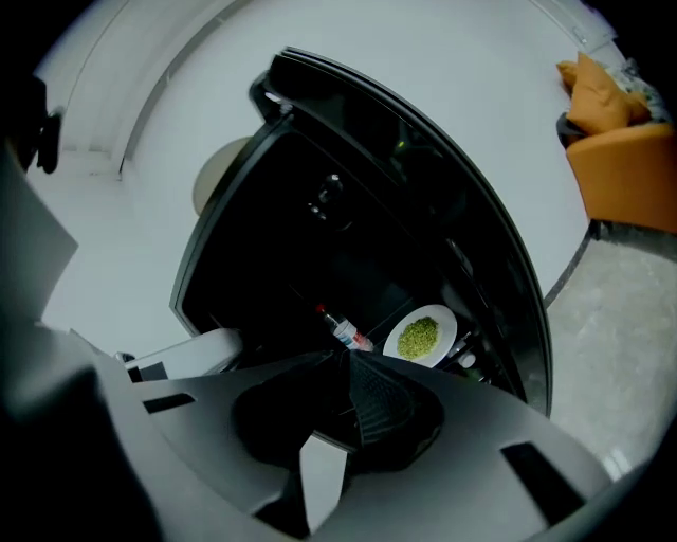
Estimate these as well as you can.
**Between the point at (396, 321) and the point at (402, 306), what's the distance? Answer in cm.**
5.1 cm

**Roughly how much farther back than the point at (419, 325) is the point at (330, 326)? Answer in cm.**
18.7 cm

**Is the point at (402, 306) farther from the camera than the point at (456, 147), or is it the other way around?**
the point at (402, 306)

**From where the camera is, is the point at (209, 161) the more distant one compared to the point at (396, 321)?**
no

